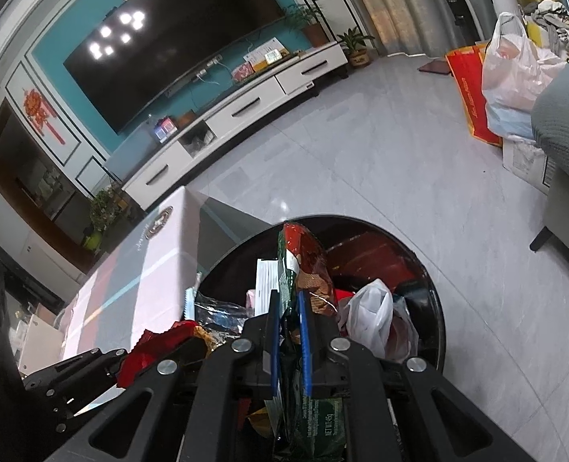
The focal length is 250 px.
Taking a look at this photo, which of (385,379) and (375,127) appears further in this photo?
(375,127)

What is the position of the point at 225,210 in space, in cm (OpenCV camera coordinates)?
(-13.6, -4.7, 55.4)

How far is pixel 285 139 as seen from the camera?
1436 millimetres

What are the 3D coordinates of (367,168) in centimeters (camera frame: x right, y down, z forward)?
(31.9, -24.3, 89.1)

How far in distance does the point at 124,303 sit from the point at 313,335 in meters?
0.373

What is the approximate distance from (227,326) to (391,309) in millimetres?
140

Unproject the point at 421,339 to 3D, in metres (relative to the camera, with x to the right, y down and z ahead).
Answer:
(0.084, 0.066, 0.123)

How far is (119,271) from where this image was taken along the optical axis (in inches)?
16.51

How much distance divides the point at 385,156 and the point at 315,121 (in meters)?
0.673

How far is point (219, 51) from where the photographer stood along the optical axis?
1.497 metres

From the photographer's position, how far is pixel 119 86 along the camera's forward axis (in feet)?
4.490

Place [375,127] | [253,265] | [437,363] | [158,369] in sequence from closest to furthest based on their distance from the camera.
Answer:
[158,369] → [437,363] → [253,265] → [375,127]

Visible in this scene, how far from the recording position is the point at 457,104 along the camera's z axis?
0.857 m

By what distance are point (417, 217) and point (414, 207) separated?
40mm

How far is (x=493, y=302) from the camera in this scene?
15.26 inches

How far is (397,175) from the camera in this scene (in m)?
0.789

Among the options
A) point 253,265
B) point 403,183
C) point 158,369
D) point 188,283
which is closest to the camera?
point 158,369

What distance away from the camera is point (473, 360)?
0.344m

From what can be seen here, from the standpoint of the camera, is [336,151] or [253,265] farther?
[336,151]

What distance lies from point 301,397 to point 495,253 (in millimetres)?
627

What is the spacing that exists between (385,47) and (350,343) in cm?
253.8

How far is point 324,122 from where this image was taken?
133.1 cm

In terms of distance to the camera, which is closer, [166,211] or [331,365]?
[331,365]
